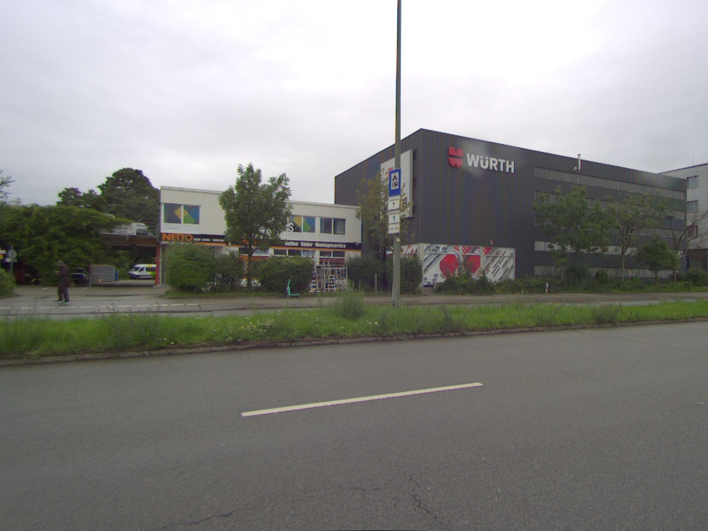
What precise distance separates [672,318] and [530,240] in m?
27.7

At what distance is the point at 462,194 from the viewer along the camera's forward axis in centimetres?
3615

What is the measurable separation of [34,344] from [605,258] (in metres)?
48.1

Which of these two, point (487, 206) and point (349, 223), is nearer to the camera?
point (487, 206)

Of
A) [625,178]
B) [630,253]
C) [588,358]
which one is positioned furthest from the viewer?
[625,178]

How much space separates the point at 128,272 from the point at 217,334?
77077mm

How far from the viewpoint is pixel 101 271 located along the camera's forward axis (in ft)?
200

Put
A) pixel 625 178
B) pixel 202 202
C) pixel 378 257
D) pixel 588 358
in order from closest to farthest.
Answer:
pixel 588 358
pixel 378 257
pixel 202 202
pixel 625 178

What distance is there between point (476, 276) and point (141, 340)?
92.0ft

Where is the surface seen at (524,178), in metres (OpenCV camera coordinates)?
(15.48, -7.57, 38.88)

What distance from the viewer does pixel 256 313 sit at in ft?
28.2

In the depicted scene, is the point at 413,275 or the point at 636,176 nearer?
the point at 413,275

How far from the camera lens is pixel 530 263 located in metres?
39.2

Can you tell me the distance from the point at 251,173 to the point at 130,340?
68.0ft

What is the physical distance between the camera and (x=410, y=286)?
29543 millimetres

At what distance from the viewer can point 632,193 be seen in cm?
3899

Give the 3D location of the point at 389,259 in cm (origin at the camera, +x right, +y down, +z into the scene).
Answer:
(241, -38, 2909)

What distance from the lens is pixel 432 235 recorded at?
3483cm

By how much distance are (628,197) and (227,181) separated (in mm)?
35944

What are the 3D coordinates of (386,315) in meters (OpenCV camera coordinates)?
(0.69, 1.01, 9.12)

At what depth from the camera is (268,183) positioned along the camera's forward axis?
26672mm

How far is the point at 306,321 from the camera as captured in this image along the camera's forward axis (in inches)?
332

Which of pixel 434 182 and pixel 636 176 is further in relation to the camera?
pixel 636 176
